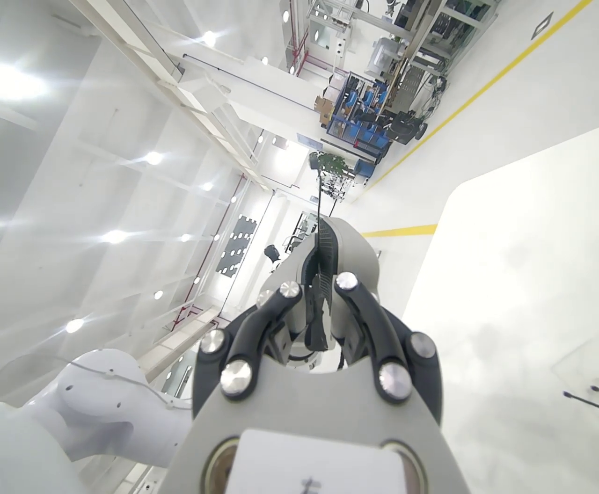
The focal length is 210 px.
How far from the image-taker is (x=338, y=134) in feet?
15.720

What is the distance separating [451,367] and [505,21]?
349.3 centimetres

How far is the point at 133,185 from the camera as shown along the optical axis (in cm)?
421.6

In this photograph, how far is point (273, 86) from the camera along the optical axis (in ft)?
15.058

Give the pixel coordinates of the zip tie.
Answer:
(318,197)

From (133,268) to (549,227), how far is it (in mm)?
6347

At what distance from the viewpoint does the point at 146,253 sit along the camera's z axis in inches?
192.69

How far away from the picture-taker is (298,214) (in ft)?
24.388

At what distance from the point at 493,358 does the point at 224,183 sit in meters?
7.528

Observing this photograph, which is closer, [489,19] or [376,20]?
[489,19]

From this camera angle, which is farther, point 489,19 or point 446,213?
point 489,19

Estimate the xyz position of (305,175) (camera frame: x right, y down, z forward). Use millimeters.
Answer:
(-395, -1897, 7133)

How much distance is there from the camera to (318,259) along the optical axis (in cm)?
11.9

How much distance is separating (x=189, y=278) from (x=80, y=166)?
4308 millimetres

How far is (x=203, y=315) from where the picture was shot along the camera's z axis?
718.6cm

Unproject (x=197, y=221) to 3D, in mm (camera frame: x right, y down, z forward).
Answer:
(-3557, -275, 6169)

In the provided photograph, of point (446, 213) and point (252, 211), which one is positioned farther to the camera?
point (252, 211)

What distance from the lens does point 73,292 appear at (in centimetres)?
377.4
